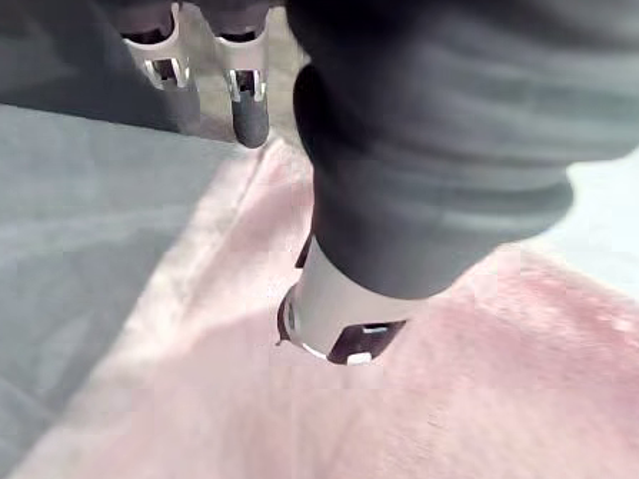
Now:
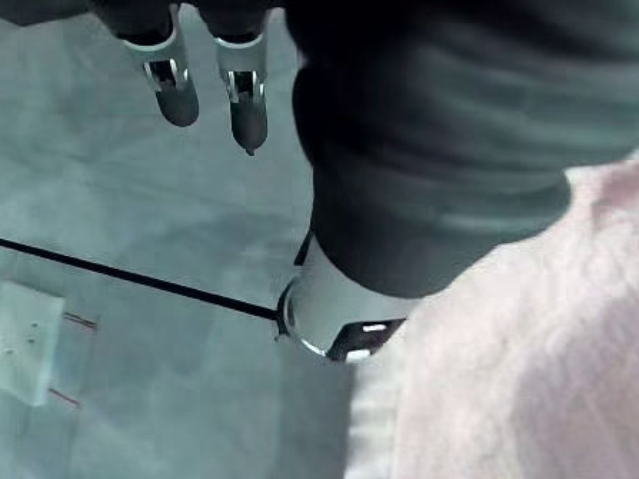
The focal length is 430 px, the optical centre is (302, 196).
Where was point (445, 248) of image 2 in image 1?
on the gripper
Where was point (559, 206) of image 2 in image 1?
on the gripper
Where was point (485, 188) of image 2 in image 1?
on the gripper
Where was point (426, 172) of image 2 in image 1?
on the gripper
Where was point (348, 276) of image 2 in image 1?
on the gripper
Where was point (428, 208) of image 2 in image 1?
on the gripper
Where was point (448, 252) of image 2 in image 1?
on the gripper
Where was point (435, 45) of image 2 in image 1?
on the gripper
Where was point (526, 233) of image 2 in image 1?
on the gripper
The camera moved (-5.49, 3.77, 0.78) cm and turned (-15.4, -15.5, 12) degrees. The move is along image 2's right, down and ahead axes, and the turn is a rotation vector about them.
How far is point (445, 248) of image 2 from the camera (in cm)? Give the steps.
In image 1: it moves with the camera, so can't triangulate
Depth ≈ 7.1 cm
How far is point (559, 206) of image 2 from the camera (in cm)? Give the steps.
In image 1: it moves with the camera, so can't triangulate
Depth ≈ 7.2 cm
